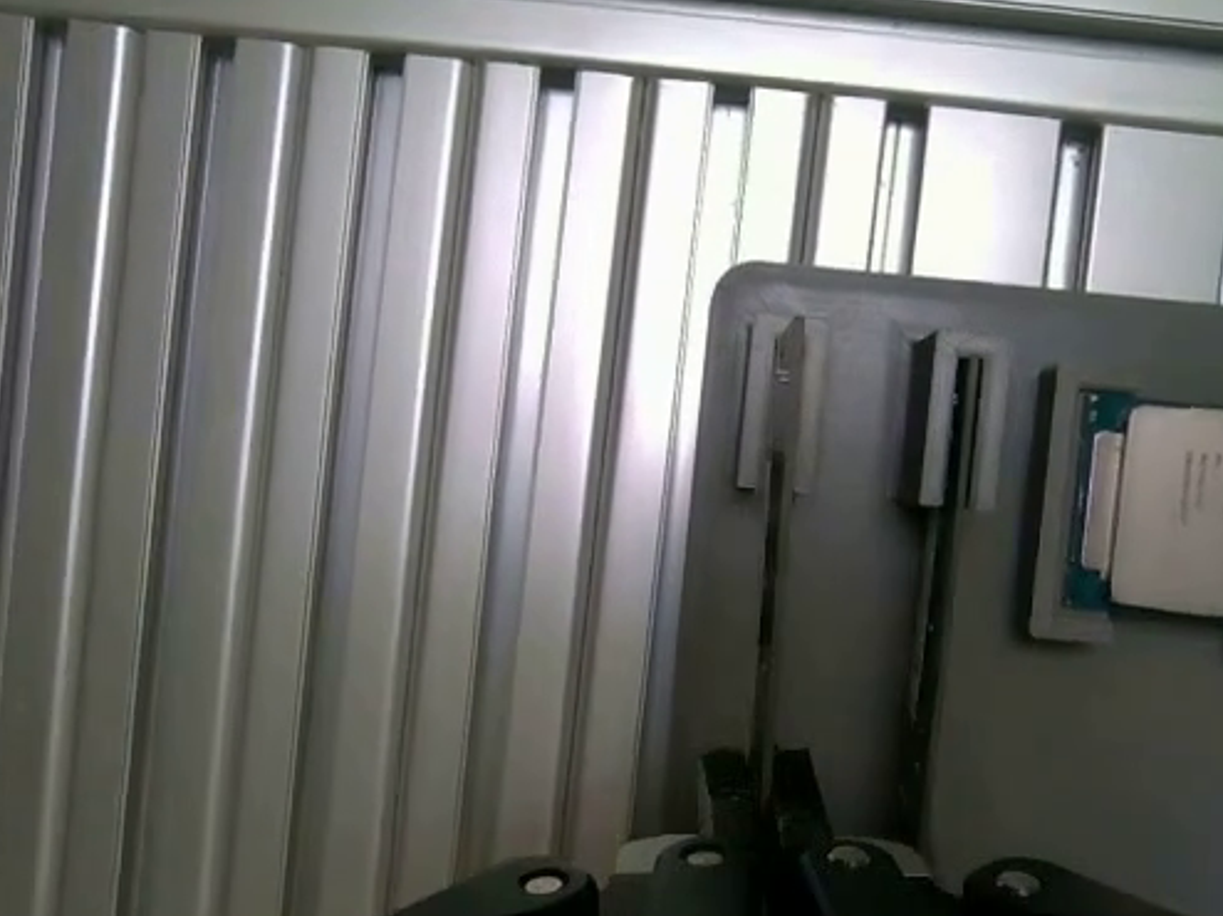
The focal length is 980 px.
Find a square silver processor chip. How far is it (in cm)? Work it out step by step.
Position in the image: (1211, 479)
Endpoints: (1198, 615), (1220, 411)
Size in pixels = sqrt((1220 - 1198)**2 + (615 - 411)**2) = 205 px
Real size ~ 4.2 cm
Distance = focal length * real size / size in pixels = 980 * 4.2 / 205 = 20.1 cm
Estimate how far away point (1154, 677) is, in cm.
21.1
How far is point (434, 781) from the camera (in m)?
0.226
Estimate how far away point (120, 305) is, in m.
0.226
